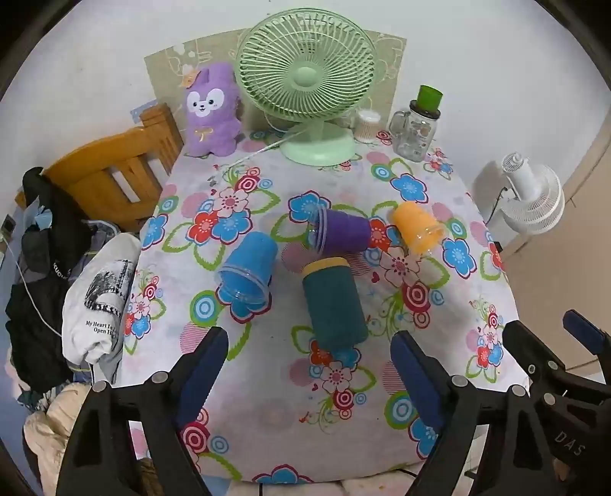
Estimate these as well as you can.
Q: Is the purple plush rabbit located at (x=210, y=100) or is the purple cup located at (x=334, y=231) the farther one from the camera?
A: purple plush rabbit
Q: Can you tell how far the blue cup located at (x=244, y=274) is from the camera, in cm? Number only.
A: 27.2
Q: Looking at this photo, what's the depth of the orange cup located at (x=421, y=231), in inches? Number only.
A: 12.5
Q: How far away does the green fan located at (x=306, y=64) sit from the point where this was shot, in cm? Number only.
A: 23.7
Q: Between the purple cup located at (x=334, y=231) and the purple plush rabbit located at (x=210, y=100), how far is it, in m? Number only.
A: 0.393
